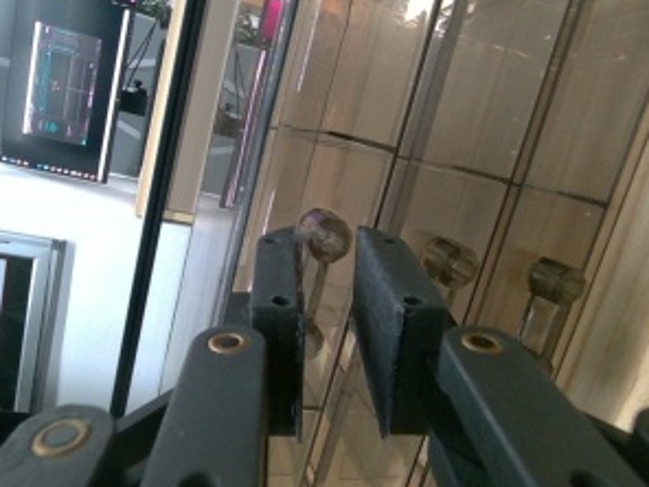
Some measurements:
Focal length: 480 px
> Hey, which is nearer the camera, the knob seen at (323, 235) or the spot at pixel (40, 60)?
The knob seen at (323, 235).
